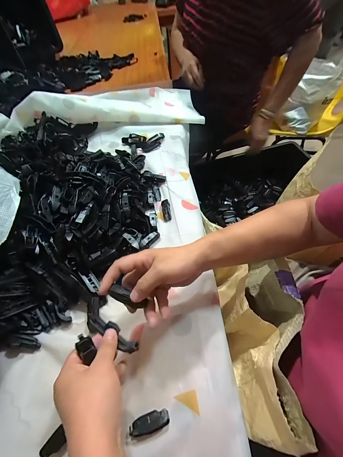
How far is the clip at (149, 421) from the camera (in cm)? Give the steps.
Edges: (128, 433), (169, 415)
Real size ~ 5.6 cm
Size in pixels = sqrt((169 - 128)**2 + (433 - 415)**2) = 45 px
Focal length ~ 210 px
Depth = focal length * real size / size in pixels = 210 * 5.6 / 45 = 26.1 cm
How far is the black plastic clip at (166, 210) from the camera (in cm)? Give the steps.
Edges: (164, 199), (168, 221)
Real size ~ 5.0 cm
Size in pixels = sqrt((168 - 164)**2 + (221 - 199)**2) = 22 px
Depth = focal length * real size / size in pixels = 210 * 5.0 / 22 = 47.7 cm
